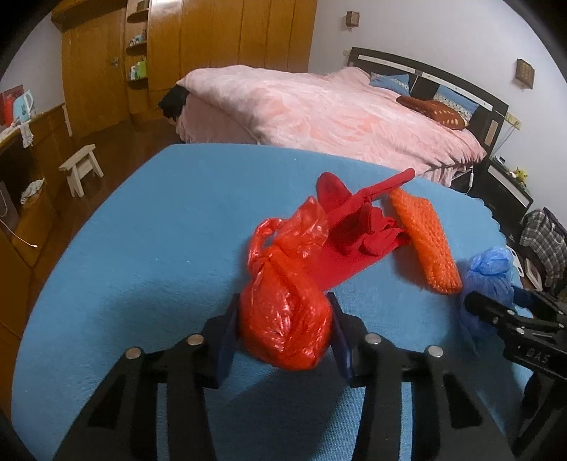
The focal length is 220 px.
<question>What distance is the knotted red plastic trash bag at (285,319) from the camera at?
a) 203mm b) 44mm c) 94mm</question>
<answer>c) 94mm</answer>
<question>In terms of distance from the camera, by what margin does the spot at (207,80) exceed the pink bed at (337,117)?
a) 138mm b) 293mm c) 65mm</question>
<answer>b) 293mm</answer>
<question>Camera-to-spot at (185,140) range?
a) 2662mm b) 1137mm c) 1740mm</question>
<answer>b) 1137mm</answer>
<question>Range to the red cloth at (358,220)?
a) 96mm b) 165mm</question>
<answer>b) 165mm</answer>
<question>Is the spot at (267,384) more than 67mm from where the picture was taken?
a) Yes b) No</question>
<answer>a) Yes</answer>
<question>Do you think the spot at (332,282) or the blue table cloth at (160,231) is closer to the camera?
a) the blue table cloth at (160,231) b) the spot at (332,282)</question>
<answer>b) the spot at (332,282)</answer>
